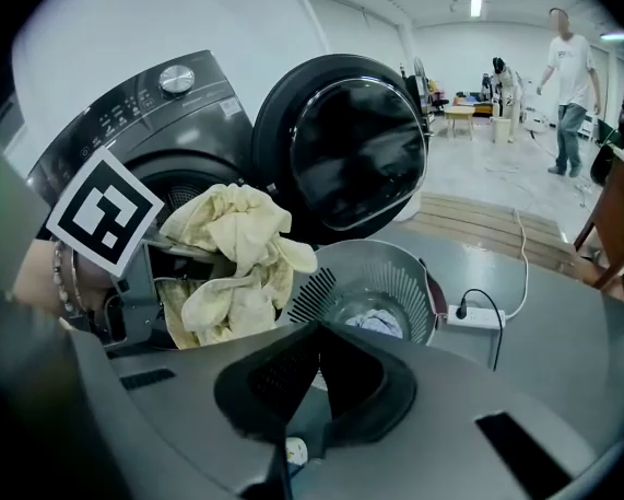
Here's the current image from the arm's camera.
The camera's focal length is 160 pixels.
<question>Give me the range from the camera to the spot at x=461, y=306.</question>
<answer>378 millimetres.</answer>
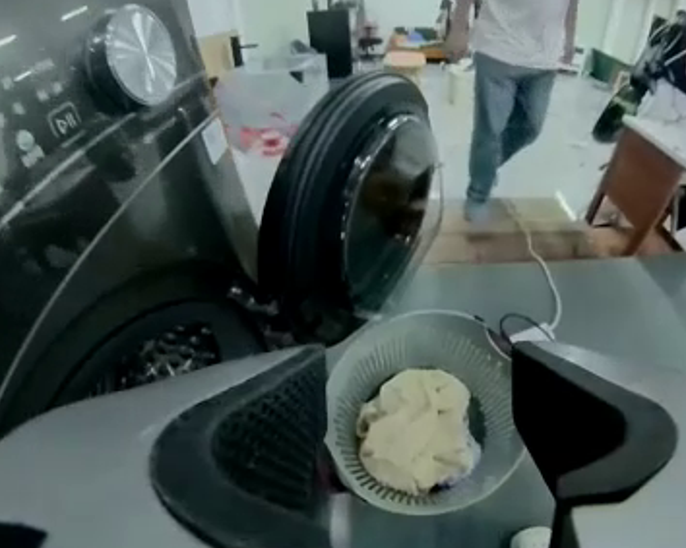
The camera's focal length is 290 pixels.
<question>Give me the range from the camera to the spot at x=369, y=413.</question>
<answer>691 millimetres.</answer>
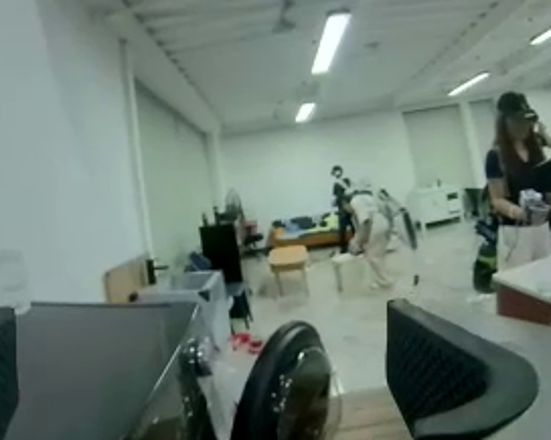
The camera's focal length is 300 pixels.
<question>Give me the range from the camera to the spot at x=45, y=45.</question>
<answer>1053 millimetres.</answer>
